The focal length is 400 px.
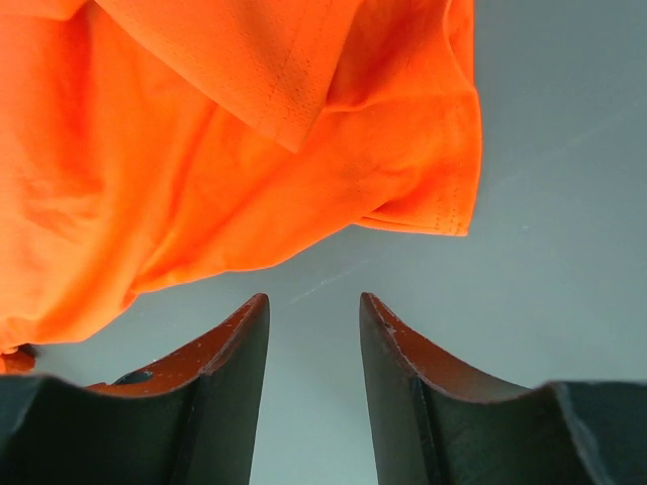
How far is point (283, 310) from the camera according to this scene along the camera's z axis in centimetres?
24.8

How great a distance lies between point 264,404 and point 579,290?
0.223 metres

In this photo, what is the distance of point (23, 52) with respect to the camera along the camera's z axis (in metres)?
0.176

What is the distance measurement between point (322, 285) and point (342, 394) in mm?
89

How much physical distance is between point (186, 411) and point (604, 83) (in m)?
0.182

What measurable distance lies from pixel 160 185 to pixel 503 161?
0.173 meters

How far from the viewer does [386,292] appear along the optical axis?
22.2 cm

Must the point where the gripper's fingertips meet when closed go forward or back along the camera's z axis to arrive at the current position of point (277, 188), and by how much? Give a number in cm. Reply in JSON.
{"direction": "forward", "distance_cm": 4.9}

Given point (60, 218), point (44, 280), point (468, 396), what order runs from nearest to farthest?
point (468, 396) < point (60, 218) < point (44, 280)

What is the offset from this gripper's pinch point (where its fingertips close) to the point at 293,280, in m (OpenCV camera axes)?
(-0.014, 0.000, 0.086)

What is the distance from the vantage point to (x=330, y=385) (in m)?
0.269

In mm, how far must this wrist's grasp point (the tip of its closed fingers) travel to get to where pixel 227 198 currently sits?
88

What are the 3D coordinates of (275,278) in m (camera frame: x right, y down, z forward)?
(-0.029, 0.019, 0.237)

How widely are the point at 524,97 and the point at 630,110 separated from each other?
4.0 cm

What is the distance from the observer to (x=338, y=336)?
0.247 metres

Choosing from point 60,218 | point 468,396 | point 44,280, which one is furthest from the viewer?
point 44,280

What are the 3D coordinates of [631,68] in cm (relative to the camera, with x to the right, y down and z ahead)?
(11.6, -6.7, 14.7)

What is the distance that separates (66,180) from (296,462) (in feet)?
0.878

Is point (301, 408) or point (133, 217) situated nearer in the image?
point (133, 217)

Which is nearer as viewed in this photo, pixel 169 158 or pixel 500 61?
pixel 500 61

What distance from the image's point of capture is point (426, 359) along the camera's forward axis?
0.086 m

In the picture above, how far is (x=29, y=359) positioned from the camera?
1.113 feet

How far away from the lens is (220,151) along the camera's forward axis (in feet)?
0.649

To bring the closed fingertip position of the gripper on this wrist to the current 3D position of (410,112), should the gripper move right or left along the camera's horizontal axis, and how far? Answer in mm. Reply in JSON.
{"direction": "right", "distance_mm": 40}

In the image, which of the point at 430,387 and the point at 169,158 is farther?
the point at 169,158

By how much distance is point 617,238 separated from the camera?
0.583 ft

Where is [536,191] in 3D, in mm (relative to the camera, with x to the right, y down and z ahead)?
(96, -24, 177)
